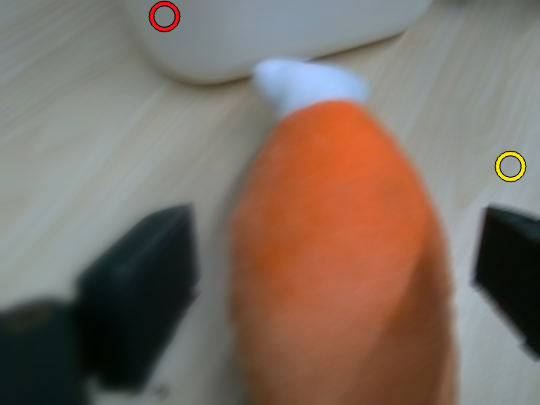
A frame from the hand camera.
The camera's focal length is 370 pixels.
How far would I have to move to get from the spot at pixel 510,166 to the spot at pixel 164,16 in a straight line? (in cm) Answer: It comes to 18.0 centimetres.
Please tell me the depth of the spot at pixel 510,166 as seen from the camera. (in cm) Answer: About 18.0 centimetres from the camera.
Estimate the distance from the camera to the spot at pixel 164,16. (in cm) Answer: Roughly 15.4 centimetres from the viewpoint.
